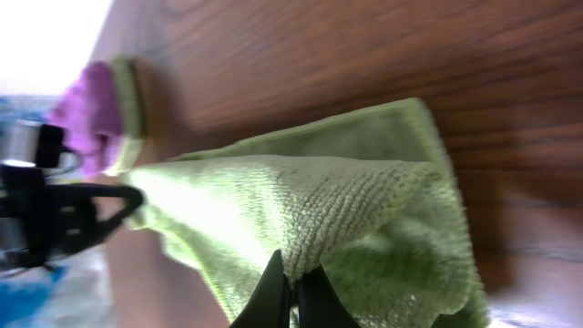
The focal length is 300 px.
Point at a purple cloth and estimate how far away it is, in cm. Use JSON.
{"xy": [86, 112], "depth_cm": 38.2}
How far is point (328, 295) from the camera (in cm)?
6.6
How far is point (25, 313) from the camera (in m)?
0.95
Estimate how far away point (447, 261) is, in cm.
10.1
